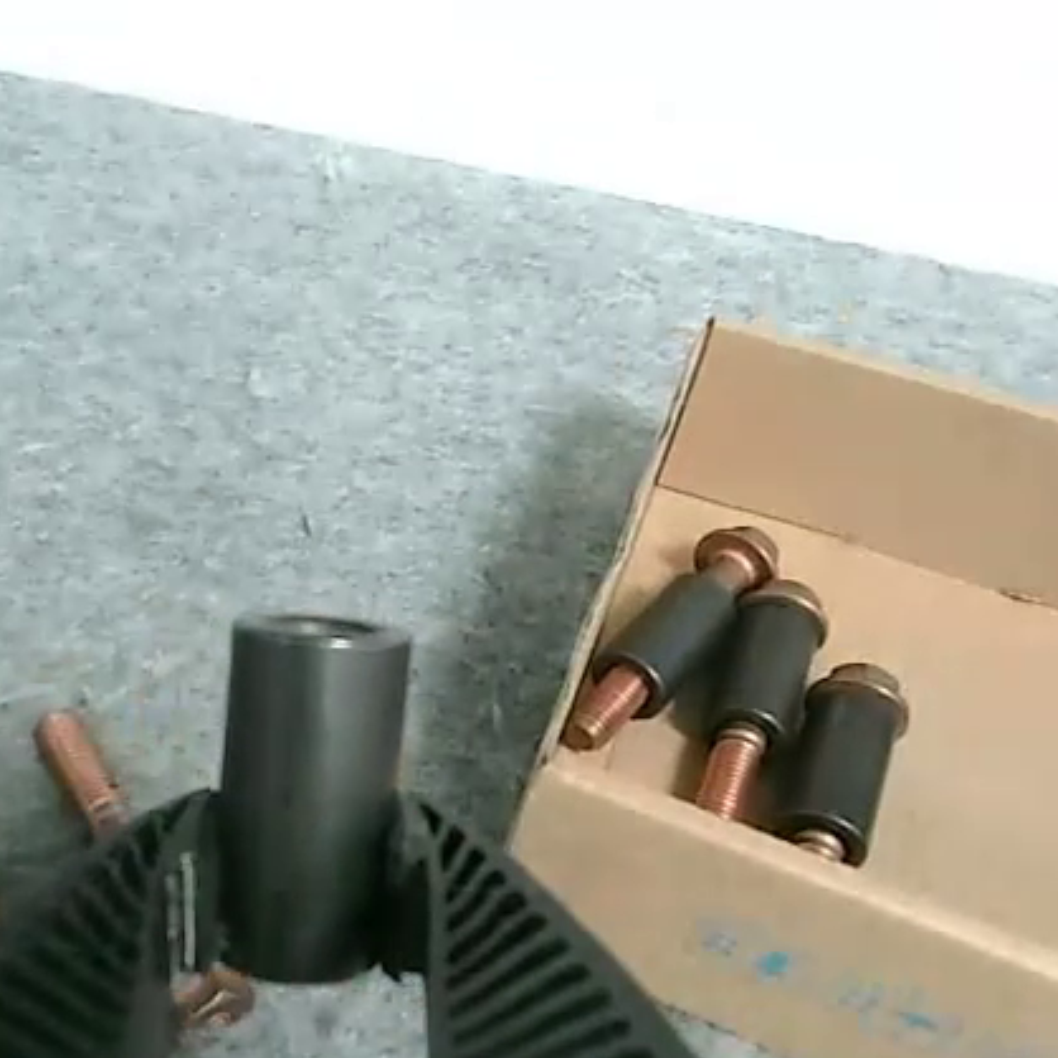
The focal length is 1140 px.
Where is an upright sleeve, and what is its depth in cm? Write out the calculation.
Location: (312, 745)
Edge pixels: (222, 793), (396, 806)
Span in pixels = sqrt((396 - 222)^2 + (806 - 793)^2) = 174 px
True span: about 1.9 cm
Distance from the camera = focal length * true span / span in pixels = 1140 * 1.9 / 174 = 12.4 cm
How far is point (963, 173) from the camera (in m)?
0.404
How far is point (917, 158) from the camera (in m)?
0.403
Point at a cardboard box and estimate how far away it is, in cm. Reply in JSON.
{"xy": [839, 897], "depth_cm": 16.7}
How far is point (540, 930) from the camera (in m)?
0.104
